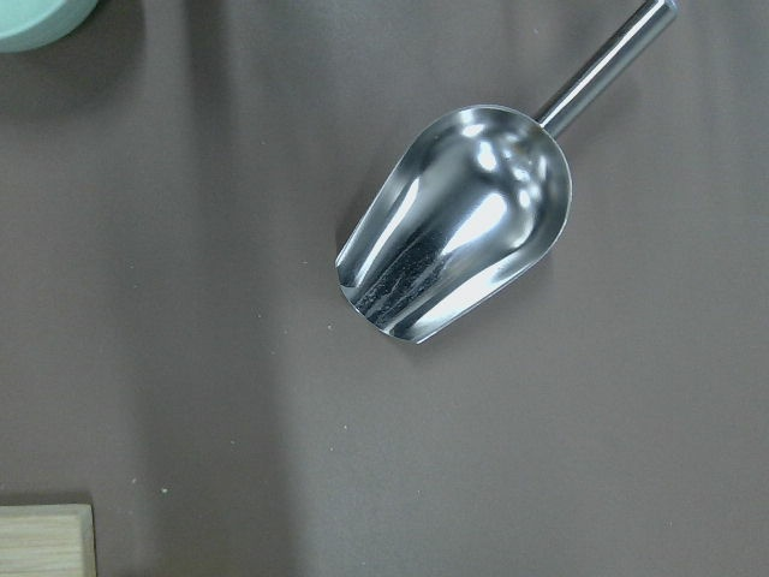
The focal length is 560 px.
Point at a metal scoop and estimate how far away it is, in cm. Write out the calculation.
Location: (471, 209)
Opposite edges: (453, 111), (570, 197)
Size in pixels = √((570 - 453)² + (197 - 111)²) = 145 px
Actual size ≈ 8.0 cm
Depth = focal length · actual size / size in pixels = 560 · 8.0 / 145 = 30.9 cm
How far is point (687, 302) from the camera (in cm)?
35.5
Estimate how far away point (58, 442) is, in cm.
34.1
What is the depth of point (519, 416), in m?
0.35
